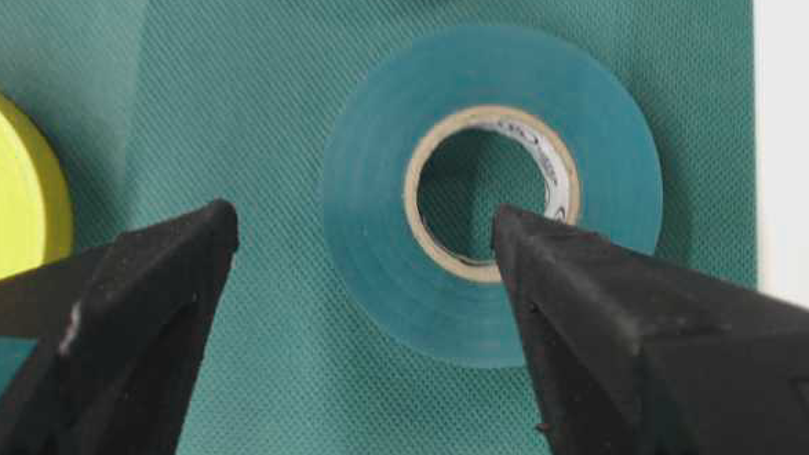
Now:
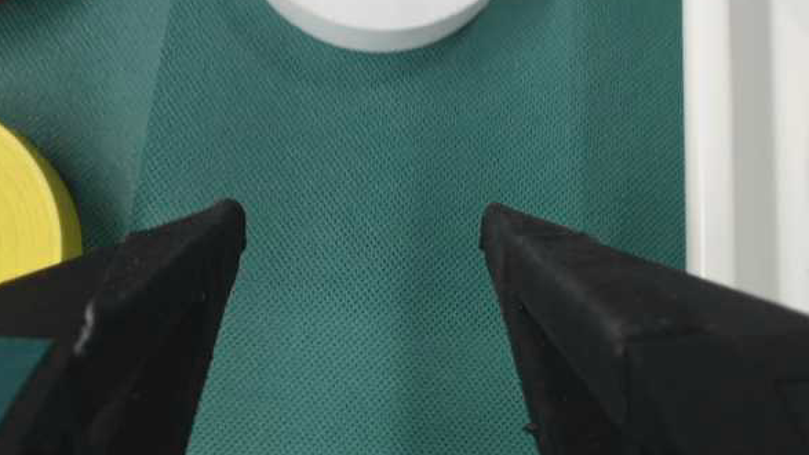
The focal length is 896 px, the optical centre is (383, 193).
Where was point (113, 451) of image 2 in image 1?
on the gripper
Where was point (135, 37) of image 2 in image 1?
out of view
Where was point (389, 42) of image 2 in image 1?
out of view
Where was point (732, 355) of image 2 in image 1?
on the gripper
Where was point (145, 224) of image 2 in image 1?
[139, 185]
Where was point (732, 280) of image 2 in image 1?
[808, 239]
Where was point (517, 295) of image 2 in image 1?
on the gripper
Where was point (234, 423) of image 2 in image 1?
[249, 401]
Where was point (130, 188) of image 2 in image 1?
[121, 145]
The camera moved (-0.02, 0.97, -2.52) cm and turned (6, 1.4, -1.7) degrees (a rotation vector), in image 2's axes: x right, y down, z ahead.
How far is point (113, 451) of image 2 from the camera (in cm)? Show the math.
Match in image 1: it moves with the camera, so can't triangulate
Depth ~ 11.7 cm
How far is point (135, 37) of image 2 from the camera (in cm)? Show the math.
Match in image 1: out of view, so can't triangulate
Depth ~ 23.0 cm
